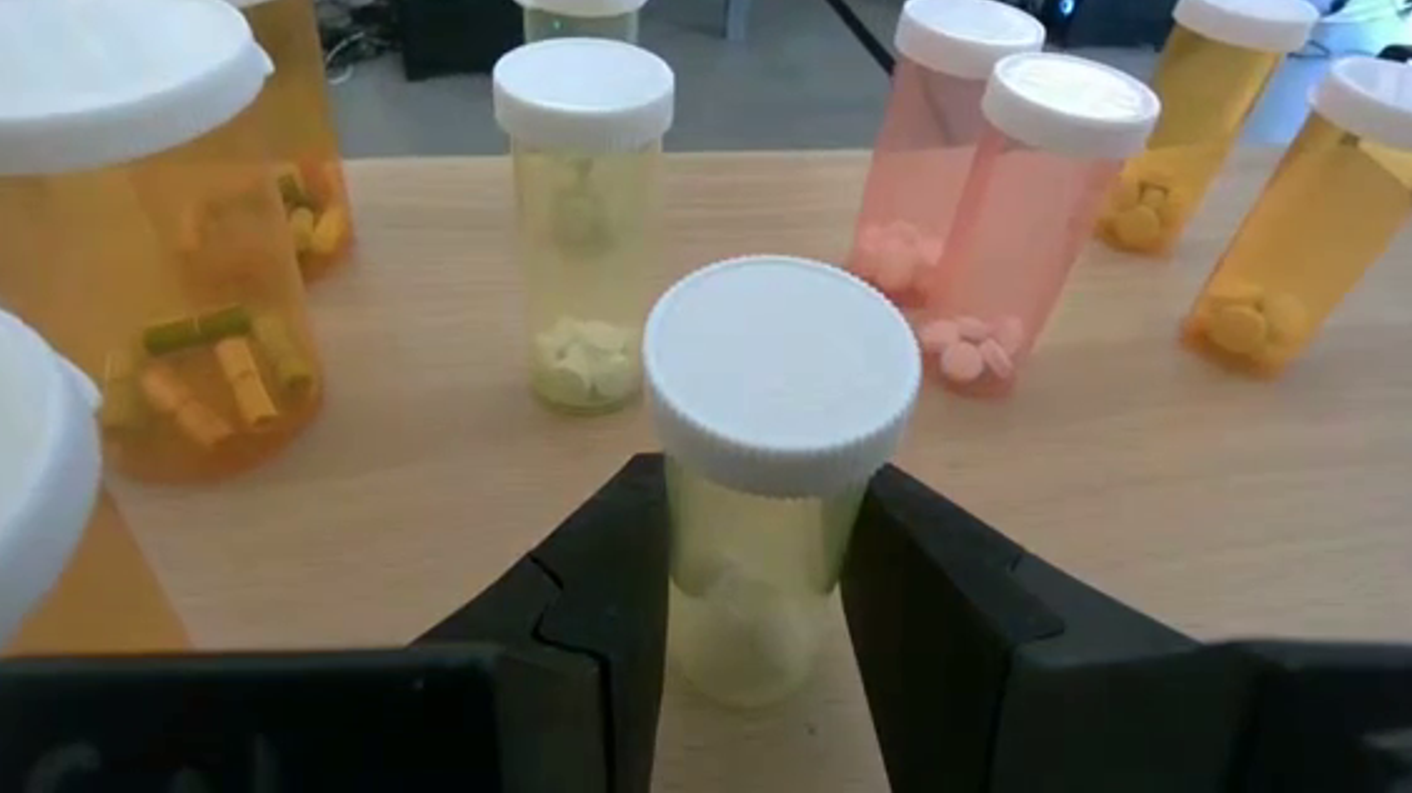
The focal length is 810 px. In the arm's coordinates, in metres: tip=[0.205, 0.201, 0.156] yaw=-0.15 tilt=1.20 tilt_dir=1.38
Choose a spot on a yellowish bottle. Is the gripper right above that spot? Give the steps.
Yellowish bottle: at (777, 469)
Going straight down, the gripper lands at: (746, 491)
Offset right in the picture ≈ -0.004 m
Offset up in the picture ≈ -0.021 m, ignoring height (the point only appears above the landing spot because of the viewpoint)
Picture right, in the arm's axes = (cos(yaw), sin(yaw)) = (cos(-0.15), sin(-0.15)) = (0.989, -0.149)
Picture up, in the arm's axes = (-sin(yaw), cos(yaw)) = (0.149, 0.989)
Move = offset right × picture right + offset up × picture up = -0.004 × (0.989, -0.149) + (-0.021) × (0.149, 0.989) = (-0.007, -0.020) m
New position = tip + move = (0.205, 0.201) + (-0.007, -0.020) = (0.198, 0.181) m
Length of the move = √((-0.007)² + (-0.020)²) = 0.021 m
Lined up (within 0.02 m)? 0.021 ≥ 0.02, so no
